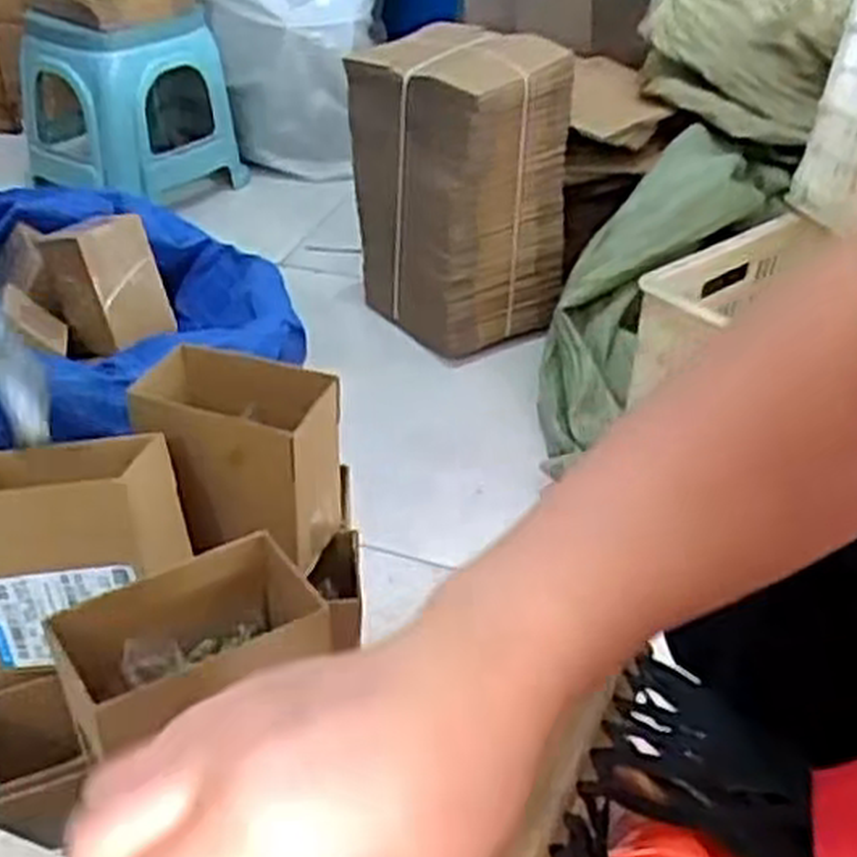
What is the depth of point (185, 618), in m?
0.587
